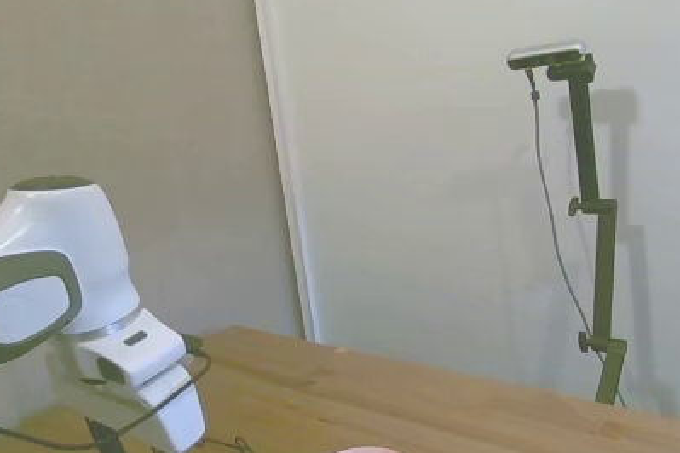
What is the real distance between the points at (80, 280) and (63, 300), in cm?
2.4
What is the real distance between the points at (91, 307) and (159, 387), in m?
0.092
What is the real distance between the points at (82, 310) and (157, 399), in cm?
10.0
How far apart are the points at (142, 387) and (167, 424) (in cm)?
4.0
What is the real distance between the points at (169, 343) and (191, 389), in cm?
4.7
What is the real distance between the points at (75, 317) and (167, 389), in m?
0.101
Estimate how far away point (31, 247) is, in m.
0.538
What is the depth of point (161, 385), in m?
0.590
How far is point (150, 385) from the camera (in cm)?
58.7
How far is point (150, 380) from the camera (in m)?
0.592
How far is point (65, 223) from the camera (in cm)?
55.7
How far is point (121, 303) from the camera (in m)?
0.605
